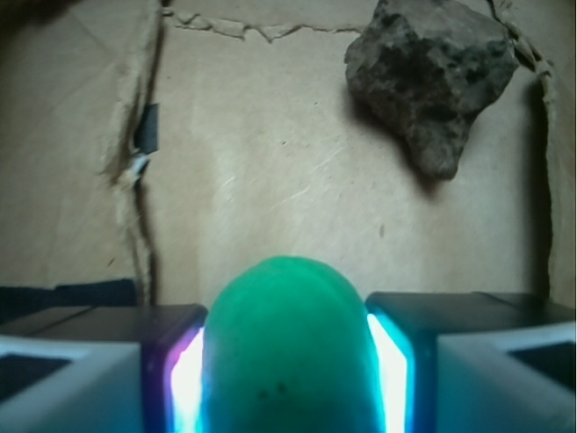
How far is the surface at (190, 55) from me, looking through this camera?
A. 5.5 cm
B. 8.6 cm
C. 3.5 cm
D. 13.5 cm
B
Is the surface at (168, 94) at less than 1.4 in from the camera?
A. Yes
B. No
B
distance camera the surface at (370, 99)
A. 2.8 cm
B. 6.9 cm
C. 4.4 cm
B
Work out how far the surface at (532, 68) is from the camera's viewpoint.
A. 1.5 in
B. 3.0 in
B
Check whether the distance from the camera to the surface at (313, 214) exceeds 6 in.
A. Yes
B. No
B
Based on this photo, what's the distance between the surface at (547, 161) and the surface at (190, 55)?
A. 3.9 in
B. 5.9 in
A
